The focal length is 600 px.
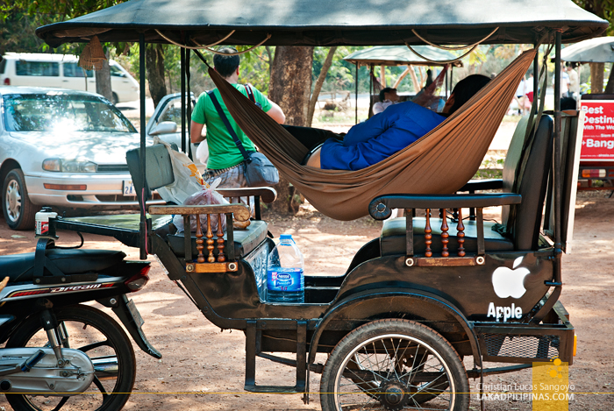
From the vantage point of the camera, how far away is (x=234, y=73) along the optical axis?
4.59m

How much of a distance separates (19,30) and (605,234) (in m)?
18.0

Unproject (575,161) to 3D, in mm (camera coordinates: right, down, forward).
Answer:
(1252, -204, 2771)

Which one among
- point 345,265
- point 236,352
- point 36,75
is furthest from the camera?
point 36,75

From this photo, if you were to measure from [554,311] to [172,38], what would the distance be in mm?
2431

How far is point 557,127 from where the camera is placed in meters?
2.69

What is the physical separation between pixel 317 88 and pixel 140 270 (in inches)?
336

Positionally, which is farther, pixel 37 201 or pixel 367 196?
pixel 37 201

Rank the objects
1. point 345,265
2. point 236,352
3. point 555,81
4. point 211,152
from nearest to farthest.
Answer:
point 555,81 → point 236,352 → point 211,152 → point 345,265

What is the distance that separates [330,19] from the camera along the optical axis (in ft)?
8.61

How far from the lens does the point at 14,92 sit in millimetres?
8188

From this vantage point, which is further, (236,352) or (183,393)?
(236,352)

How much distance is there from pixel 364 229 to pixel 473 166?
17.6 ft

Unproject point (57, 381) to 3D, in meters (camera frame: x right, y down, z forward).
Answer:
(-1.22, 0.86, 2.90)

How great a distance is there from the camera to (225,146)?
4.89 meters

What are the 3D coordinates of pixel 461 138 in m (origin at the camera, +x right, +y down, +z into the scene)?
(0.74, -0.32, 2.83)

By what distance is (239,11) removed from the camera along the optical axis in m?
2.74

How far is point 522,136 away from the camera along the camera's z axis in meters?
3.32

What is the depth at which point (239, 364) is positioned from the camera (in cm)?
396

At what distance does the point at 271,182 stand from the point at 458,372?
8.23ft

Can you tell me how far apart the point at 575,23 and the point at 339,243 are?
512cm

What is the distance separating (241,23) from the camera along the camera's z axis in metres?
2.65

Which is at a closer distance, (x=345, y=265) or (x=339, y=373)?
(x=339, y=373)
